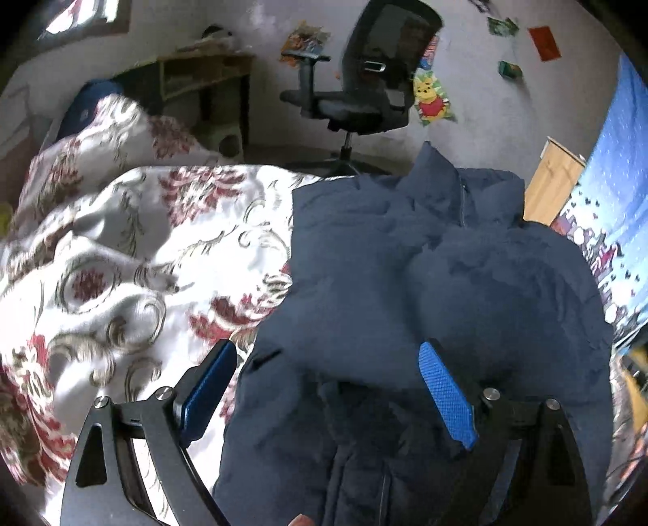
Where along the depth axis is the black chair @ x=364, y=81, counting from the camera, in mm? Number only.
664

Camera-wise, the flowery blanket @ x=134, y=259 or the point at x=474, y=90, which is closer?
flowery blanket @ x=134, y=259

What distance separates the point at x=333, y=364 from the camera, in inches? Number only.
6.2

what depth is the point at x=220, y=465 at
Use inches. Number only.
4.6

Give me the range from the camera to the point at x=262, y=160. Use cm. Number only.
143.8

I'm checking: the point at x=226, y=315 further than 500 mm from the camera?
Nope.

